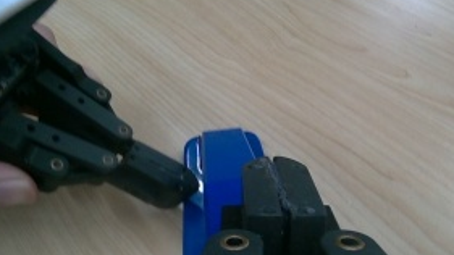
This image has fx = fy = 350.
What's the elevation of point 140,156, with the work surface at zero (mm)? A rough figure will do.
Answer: approx. 46 millimetres
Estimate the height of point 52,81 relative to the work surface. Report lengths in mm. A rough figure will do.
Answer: approx. 74 millimetres
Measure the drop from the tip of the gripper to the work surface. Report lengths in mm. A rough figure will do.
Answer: approx. 87 millimetres
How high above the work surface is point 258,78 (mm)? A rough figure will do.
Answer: approx. 0 millimetres
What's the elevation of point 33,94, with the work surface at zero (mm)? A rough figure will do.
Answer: approx. 71 millimetres
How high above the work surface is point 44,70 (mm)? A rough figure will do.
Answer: approx. 76 millimetres
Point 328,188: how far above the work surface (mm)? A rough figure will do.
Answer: approx. 0 millimetres
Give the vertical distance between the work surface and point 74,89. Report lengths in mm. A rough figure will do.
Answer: approx. 68 millimetres
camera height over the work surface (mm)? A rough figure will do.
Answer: approx. 182 millimetres
